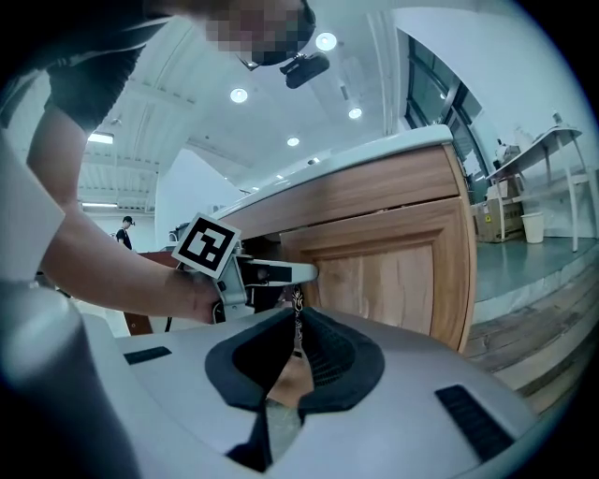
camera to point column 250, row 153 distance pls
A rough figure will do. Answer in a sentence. Along the camera's viewing axis, point column 250, row 153 is 6.35 m out.
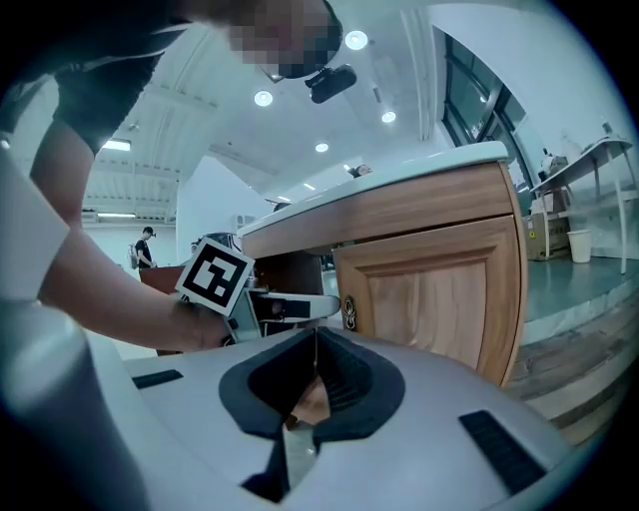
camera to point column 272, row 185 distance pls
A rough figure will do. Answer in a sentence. Along the camera's viewing axis, point column 272, row 185 is 8.01 m out.
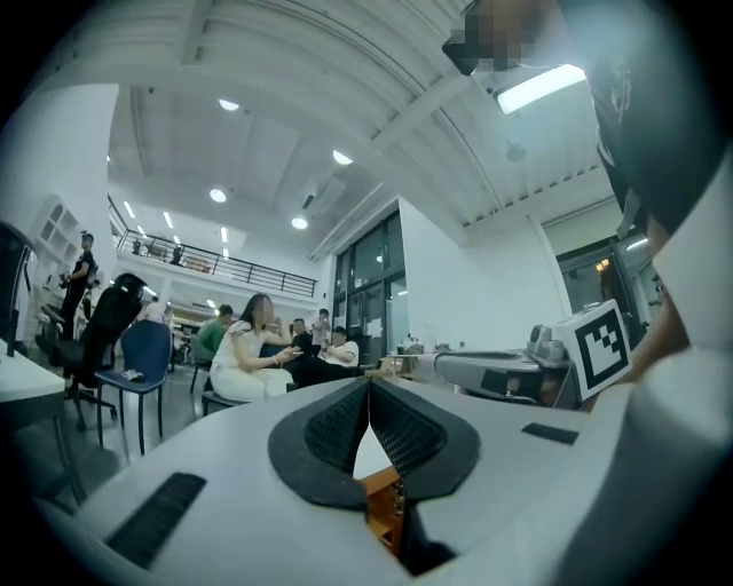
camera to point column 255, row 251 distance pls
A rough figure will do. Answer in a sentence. Along the camera's viewing axis, point column 255, row 251 is 5.79 m out.
